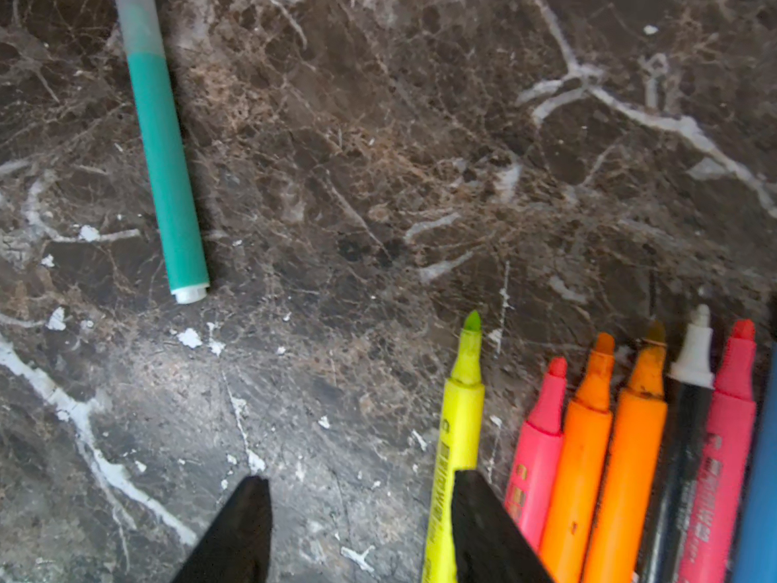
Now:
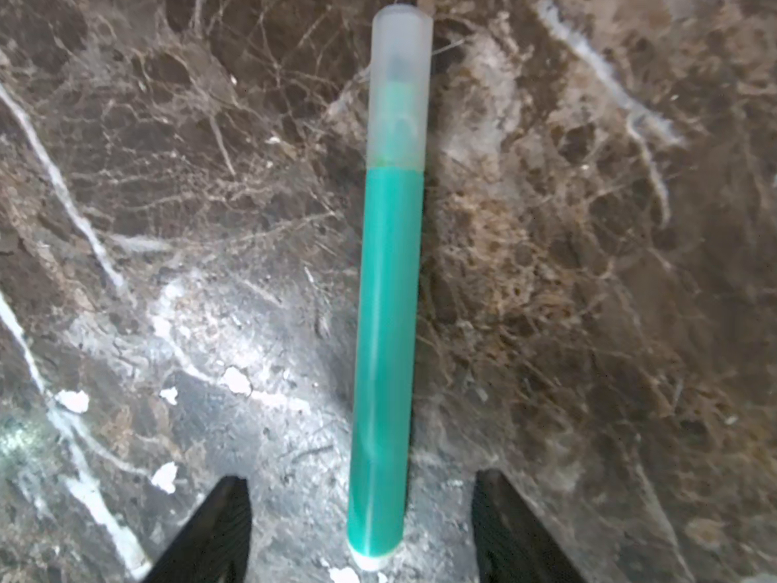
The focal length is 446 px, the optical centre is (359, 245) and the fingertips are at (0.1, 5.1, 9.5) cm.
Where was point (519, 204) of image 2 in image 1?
[227, 61]
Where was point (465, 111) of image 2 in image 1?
[184, 19]
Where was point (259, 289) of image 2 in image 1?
[90, 168]
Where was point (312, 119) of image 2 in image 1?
[98, 52]
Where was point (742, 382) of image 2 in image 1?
[370, 118]
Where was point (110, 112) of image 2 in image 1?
out of view
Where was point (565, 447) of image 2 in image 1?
[291, 194]
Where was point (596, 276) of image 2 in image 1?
[279, 87]
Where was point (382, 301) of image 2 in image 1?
[152, 133]
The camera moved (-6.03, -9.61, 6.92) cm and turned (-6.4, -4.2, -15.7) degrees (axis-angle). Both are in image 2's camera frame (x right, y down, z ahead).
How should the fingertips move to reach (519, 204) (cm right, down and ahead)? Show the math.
Match in image 1: (227, 61)
Lens distortion: small, but non-square pixels can throw off triangulation
Depth by eye ~ 11.6 cm
Right of the camera = (x - centre x) * depth / focal length = (519 - 359) * 11.6 / 446 = 4.2 cm
Down from the camera = (y - centre y) * depth / focal length = (204 - 245) * 11.6 / 446 = -1.1 cm
From the fingertips = (right, down, depth) - fingertips = (4.2, -1.1, 11.6) - (0.1, 5.1, 9.5) = (4.1, -6.2, 2.1) cm
Would closing now pinch that exact spot? no
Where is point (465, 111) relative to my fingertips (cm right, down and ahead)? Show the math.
Match in image 1: (184, 19)
Lens distortion: small, but non-square pixels can throw off triangulation
Depth by eye ~ 11.8 cm
Right of the camera ~ 2.8 cm
Down from the camera ~ -3.3 cm
From the fingertips = (right, down, depth) - fingertips = (2.8, -3.3, 11.8) - (0.1, 5.1, 9.5) = (2.7, -8.4, 2.3) cm
Would closing now pinch that exact spot? no
